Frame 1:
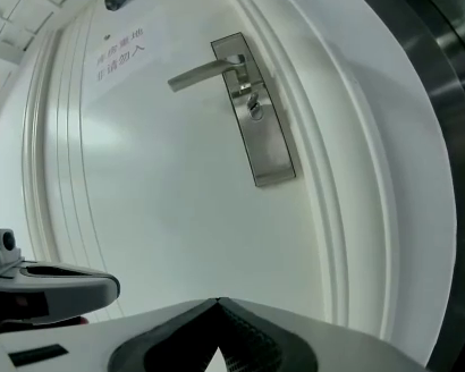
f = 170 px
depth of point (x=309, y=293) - 244 millimetres.
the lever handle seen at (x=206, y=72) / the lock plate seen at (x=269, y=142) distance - 145 millimetres.
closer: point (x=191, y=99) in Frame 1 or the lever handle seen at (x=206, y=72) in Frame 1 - The lever handle seen at (x=206, y=72) in Frame 1.
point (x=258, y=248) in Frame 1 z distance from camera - 270 millimetres.
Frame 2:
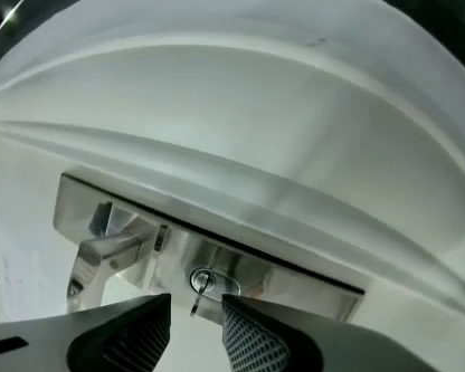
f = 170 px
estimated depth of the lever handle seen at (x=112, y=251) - 80 millimetres.
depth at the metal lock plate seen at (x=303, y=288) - 110 millimetres.
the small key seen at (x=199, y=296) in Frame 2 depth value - 110 millimetres.
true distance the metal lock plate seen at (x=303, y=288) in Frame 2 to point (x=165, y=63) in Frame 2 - 182 millimetres.
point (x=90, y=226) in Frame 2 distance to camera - 120 millimetres.
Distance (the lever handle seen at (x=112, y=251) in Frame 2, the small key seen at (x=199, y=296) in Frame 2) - 74 millimetres.
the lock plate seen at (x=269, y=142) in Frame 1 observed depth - 275 millimetres.
